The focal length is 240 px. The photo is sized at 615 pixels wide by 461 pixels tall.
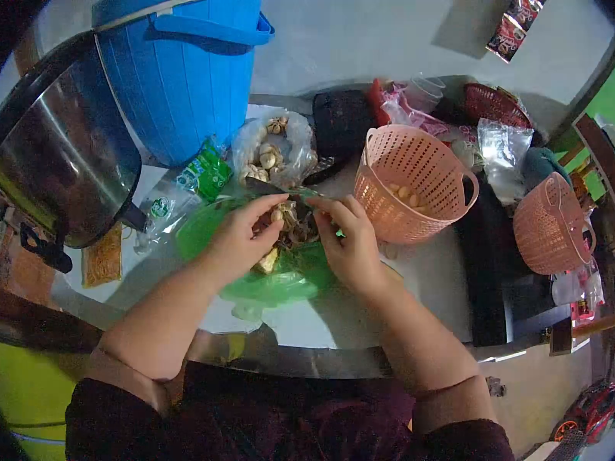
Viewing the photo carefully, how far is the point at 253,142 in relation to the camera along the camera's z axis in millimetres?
394

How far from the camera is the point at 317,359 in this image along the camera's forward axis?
29.5 cm

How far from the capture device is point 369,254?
0.882 feet

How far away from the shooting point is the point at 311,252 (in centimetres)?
34.8

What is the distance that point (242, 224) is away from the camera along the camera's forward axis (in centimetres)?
27.2

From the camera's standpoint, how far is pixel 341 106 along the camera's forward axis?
46.0 cm

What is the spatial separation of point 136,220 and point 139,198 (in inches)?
2.43

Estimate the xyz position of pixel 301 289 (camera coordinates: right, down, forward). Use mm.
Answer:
(-8, 79, 311)

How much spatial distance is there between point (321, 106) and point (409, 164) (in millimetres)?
225

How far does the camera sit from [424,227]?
289mm

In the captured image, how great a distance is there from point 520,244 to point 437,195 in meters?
0.19

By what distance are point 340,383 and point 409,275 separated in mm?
211

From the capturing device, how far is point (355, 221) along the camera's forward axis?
0.895 ft

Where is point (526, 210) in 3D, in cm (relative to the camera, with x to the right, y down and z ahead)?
(38.1, -4.1, 27.9)

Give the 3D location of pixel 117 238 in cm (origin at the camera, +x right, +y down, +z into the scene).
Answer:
(-32.6, 0.9, 30.6)

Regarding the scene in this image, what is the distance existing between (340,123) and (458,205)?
283 millimetres

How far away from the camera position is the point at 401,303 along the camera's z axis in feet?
0.88
